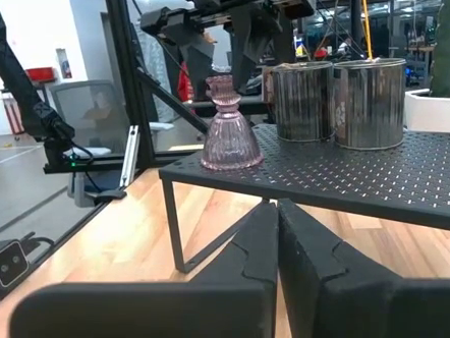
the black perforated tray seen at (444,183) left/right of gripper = right
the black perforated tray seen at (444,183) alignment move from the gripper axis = 14.6 cm right and 5.5 cm down
